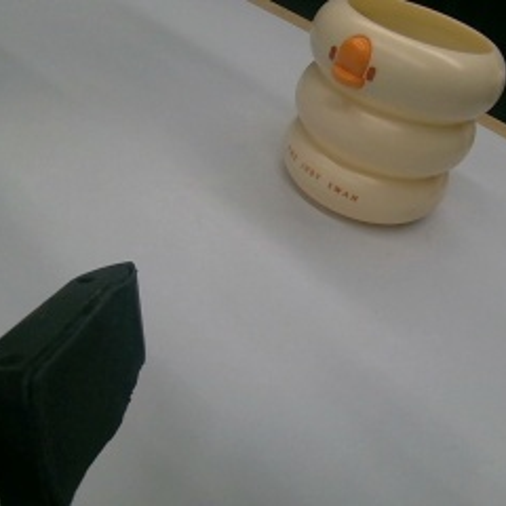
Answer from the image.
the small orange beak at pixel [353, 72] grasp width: 0.017 m
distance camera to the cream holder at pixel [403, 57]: 0.200 m
